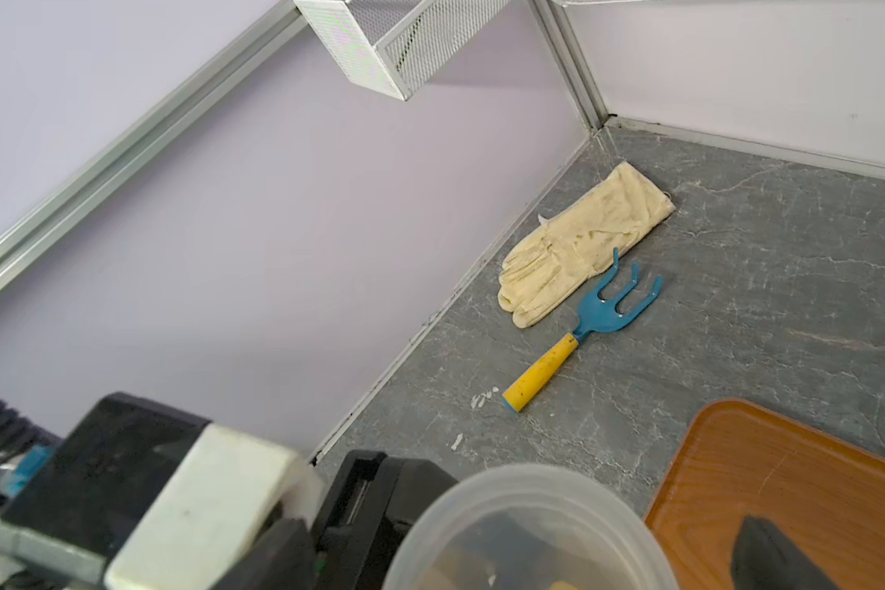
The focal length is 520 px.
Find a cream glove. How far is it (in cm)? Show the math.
Location: (563, 254)
Edge pixels: (499, 301), (653, 184)
Size in the image = sqrt((653 - 499)^2 + (301 - 184)^2) = 193 px
Actual size ≈ 24.4 cm
Distance = focal length * actual size / size in the image = 520 * 24.4 / 193 = 65.7 cm
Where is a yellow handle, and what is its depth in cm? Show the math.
Location: (526, 387)
Edge pixels: (509, 405), (575, 338)
Size in the image = sqrt((575 - 509)^2 + (405 - 338)^2) = 94 px
Actual size ≈ 10.0 cm
Distance = focal length * actual size / size in the image = 520 * 10.0 / 94 = 55.3 cm
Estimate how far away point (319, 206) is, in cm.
64.6
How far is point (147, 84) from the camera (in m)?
0.521
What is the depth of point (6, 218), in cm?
48.3
